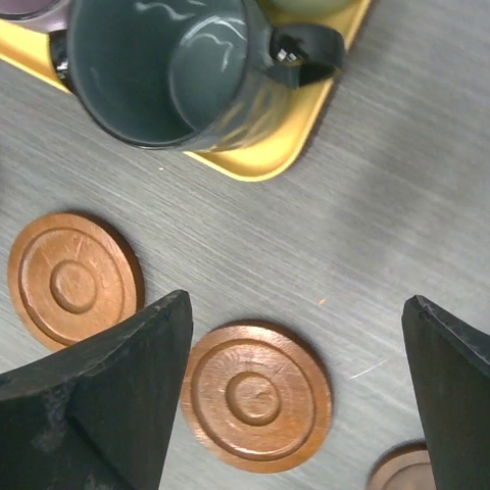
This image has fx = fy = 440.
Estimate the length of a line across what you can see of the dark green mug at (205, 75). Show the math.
Physical size ≈ 13.4 cm
Edge pixels: (58, 75), (332, 75)
Apparent size = 332 - 58 = 274 px
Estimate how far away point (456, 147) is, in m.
0.254
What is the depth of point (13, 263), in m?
0.327
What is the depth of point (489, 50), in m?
0.241
